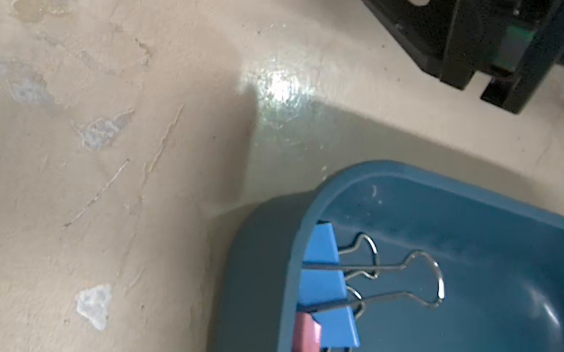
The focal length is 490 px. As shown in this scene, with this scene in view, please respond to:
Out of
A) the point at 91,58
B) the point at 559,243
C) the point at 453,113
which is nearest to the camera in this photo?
the point at 91,58

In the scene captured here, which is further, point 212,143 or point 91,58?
point 212,143

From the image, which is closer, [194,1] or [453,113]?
[194,1]

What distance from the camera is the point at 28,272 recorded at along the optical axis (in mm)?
185

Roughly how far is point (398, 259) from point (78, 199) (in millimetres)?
173

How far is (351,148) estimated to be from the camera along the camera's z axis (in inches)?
11.37

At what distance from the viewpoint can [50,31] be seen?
195 millimetres

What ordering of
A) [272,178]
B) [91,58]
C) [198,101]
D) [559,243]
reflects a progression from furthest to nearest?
[559,243], [272,178], [198,101], [91,58]

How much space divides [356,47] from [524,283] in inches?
6.19

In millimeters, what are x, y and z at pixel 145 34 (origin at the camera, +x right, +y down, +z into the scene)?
(-63, -63, 223)

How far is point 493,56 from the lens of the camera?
0.171 meters

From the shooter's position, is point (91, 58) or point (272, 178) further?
point (272, 178)

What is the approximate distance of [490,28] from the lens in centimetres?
16.2

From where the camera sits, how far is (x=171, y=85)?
0.229 m

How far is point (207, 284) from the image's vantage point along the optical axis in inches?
9.14

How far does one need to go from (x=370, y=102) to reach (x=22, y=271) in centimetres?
20.3

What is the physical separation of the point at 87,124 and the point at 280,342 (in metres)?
0.111

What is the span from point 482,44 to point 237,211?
121 mm

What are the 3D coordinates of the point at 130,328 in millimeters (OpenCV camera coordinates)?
(-64, 61, 209)

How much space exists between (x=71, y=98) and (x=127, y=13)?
49 mm

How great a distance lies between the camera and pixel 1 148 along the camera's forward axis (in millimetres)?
180

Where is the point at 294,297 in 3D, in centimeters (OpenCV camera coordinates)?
(0.2, 3.8, 18.2)

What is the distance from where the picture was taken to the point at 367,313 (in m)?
0.281
